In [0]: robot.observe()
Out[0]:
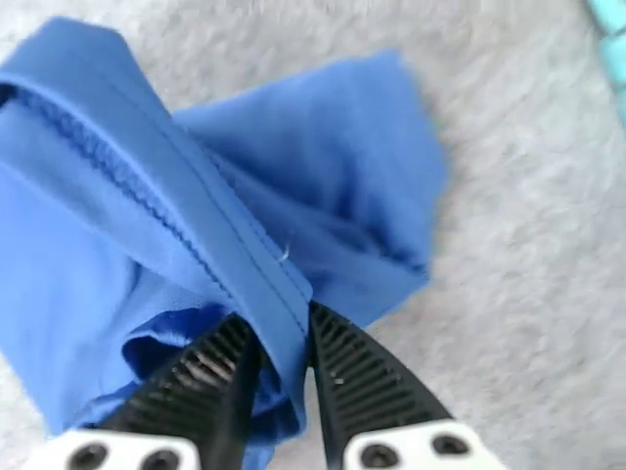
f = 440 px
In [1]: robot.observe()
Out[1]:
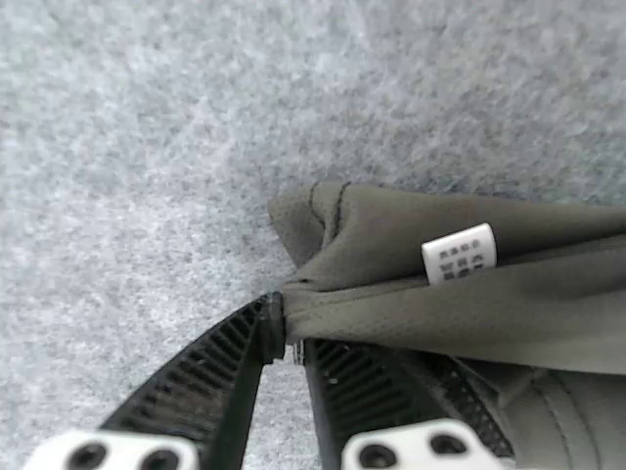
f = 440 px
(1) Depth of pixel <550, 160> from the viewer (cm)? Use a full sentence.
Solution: Looking through the camera, pixel <550, 160> is about 10.4 centimeters away.
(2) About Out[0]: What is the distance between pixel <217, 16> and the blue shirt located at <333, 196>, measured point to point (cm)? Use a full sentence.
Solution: The actual distance between pixel <217, 16> and the blue shirt located at <333, 196> is close to 8.3 centimeters.
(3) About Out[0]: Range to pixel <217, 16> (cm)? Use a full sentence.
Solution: Pixel <217, 16> has a depth from the camera of 17.3 centimeters.
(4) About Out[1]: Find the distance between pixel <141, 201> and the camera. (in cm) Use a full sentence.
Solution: From where the picture was taken, pixel <141, 201> is about 10.4 centimeters away.
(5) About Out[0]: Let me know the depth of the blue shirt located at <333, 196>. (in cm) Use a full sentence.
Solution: The blue shirt located at <333, 196> has a depth from the camera of 18.1 centimeters.
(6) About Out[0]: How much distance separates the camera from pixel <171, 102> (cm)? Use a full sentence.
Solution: Measured from the camera, pixel <171, 102> is 17.7 centimeters away.
